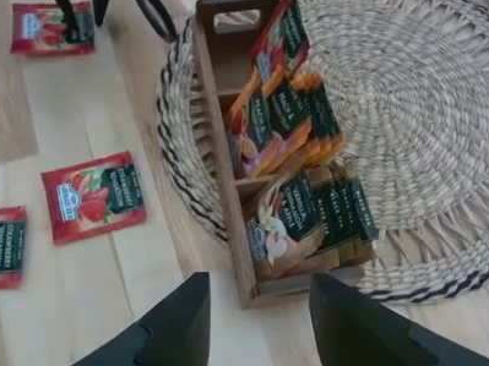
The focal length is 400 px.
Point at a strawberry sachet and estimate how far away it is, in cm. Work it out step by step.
Position in the image: (41, 37)
Edges: (14, 30), (94, 28)
Size in the image = sqrt((94 - 14)^2 + (30 - 28)^2) = 80 px
Physical size: about 7.7 cm
Distance = focal length * physical size / size in the image = 400 * 7.7 / 80 = 38.5 cm
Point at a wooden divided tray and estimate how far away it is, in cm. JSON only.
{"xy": [223, 39], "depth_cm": 35.1}
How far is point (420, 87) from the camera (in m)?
0.37
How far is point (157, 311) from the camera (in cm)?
8.0
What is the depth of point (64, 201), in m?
0.32
